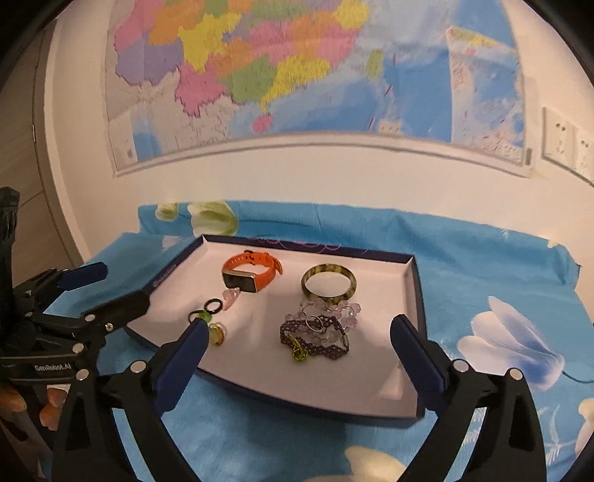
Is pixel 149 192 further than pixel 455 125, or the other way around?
pixel 149 192

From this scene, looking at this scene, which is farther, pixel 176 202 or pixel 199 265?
pixel 176 202

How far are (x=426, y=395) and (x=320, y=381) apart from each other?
0.11m

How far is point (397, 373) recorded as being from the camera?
6.26 inches

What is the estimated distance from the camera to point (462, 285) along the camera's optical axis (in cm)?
22.5

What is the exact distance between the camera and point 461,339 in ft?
0.55

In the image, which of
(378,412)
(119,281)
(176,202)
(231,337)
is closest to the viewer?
(378,412)

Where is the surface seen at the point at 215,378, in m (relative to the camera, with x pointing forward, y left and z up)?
(0.147, 0.063, -0.093)

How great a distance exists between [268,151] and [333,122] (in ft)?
0.36

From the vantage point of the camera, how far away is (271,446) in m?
0.12

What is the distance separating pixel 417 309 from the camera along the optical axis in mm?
190

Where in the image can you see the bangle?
(328,286)

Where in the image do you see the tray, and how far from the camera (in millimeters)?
(415,296), 202 millimeters

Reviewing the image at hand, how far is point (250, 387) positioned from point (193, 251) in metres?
0.22

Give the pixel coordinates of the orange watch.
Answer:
[251,272]

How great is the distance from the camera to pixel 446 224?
0.28 m

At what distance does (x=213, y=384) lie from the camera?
0.535 ft

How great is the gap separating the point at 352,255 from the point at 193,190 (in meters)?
0.34

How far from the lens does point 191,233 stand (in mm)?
438

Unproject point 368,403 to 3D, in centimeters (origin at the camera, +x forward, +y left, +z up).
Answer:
(14.2, -5.3, -11.2)
